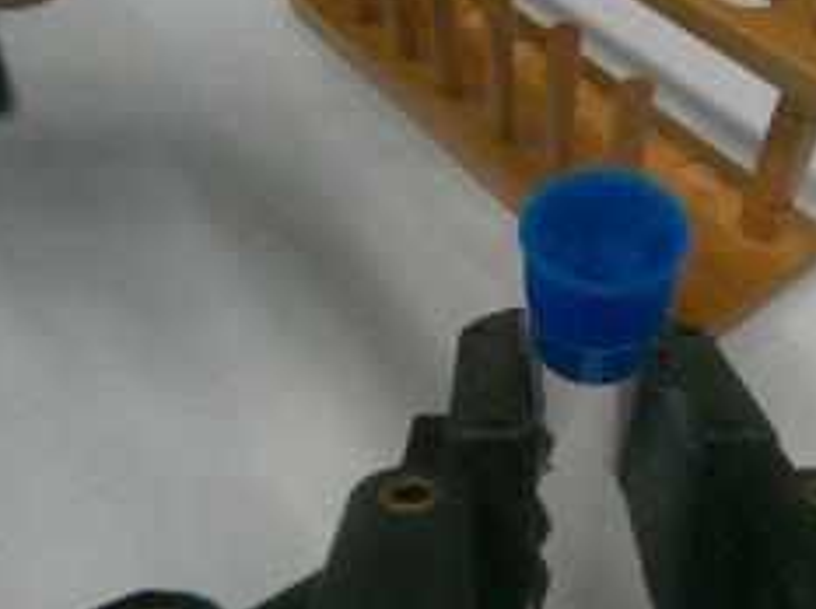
The real-world width of the blue cap @ x=604, y=225 is close to 13 mm.
